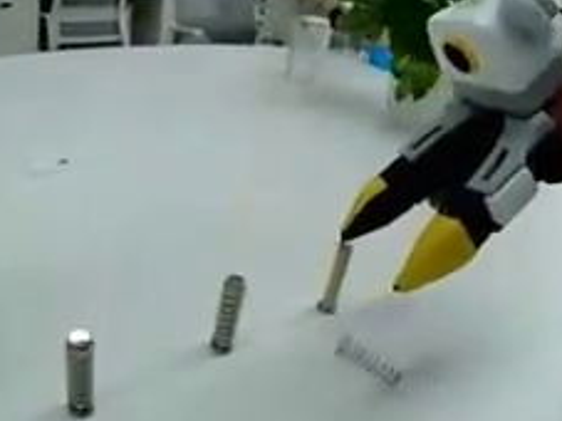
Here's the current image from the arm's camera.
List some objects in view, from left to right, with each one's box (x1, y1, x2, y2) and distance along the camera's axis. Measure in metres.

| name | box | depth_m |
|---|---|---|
| metal spring | [64, 329, 94, 416] | 0.264 |
| metal spring | [210, 275, 245, 354] | 0.324 |
| metal spring | [337, 334, 404, 386] | 0.368 |

